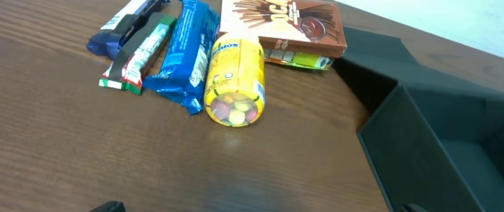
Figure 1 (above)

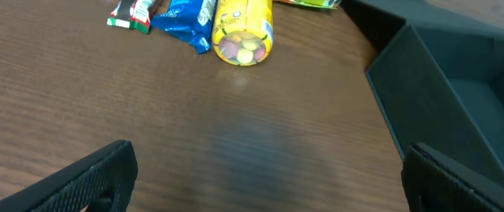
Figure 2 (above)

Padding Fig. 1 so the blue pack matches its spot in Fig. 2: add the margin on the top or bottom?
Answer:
bottom
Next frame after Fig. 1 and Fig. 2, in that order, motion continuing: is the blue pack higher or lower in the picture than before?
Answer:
higher
